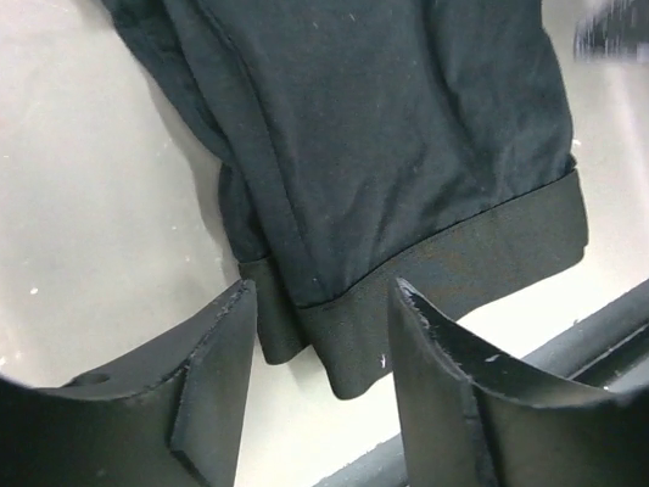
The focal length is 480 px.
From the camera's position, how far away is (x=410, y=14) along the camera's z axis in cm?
19.9

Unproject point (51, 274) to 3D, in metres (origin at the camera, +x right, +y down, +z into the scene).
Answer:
(-0.087, 0.010, 0.150)

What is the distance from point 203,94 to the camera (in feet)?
0.52

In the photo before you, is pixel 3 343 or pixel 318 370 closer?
pixel 3 343

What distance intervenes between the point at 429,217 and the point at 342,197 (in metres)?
0.04

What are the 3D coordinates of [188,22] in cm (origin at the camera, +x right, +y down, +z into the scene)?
(-4.6, -7.4, 15.6)

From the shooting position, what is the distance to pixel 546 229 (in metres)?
0.24

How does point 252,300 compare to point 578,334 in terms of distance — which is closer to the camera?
point 252,300

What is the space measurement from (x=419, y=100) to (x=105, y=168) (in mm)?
128

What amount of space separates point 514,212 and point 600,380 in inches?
4.52

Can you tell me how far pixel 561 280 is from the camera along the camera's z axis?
25.0cm

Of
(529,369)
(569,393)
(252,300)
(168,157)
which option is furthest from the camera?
(168,157)

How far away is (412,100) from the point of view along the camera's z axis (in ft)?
0.66

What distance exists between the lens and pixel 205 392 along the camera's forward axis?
0.289ft

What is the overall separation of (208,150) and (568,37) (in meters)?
0.20

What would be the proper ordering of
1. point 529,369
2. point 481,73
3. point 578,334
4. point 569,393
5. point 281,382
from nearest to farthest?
point 569,393
point 529,369
point 281,382
point 481,73
point 578,334

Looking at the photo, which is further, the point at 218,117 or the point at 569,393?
the point at 218,117

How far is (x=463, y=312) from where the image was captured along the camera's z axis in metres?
0.22

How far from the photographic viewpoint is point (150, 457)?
0.06 metres

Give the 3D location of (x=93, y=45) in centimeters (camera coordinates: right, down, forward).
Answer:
(-7.6, -6.5, 15.3)

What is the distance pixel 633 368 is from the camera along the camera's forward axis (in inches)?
10.73

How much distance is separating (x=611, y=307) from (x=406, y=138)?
0.547 feet
